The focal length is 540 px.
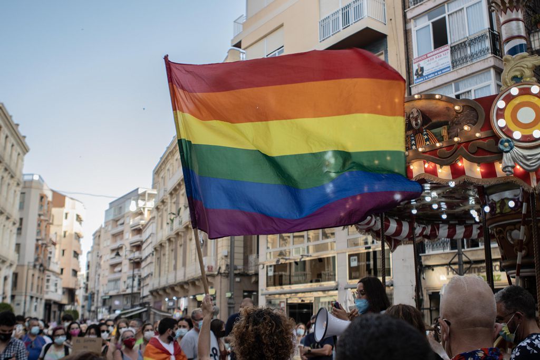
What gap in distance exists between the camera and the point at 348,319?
496 centimetres

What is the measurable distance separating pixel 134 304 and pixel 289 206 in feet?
241

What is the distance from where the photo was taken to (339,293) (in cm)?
2502

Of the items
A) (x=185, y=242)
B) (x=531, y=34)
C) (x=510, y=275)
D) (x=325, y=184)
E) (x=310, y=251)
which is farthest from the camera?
(x=185, y=242)

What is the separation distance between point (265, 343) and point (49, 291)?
7659 centimetres

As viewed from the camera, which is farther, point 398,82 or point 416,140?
point 416,140

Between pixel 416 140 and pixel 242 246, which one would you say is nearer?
pixel 416 140

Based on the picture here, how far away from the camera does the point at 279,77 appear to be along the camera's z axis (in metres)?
6.11

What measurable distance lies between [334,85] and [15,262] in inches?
2090

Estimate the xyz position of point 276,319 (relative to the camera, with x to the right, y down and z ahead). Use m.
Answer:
(0.04, 0.92, 3.54)

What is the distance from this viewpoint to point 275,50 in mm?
27375

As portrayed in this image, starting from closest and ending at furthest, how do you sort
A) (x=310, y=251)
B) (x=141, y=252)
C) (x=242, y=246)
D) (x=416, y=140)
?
(x=416, y=140), (x=310, y=251), (x=242, y=246), (x=141, y=252)

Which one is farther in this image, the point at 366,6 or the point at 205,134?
the point at 366,6

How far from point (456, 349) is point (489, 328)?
0.20 meters

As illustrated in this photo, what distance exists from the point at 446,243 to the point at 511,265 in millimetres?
12866

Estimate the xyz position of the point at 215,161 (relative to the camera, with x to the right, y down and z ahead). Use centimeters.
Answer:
(-58, -20, 568)

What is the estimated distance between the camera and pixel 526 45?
7.45m

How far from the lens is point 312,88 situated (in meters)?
6.11

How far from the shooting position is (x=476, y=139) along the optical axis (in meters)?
6.69

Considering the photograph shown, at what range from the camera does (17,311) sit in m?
57.3

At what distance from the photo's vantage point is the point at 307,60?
20.2 ft

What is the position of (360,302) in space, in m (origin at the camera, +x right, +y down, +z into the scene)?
(0.90, 1.22, 5.35)

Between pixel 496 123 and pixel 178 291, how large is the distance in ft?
133
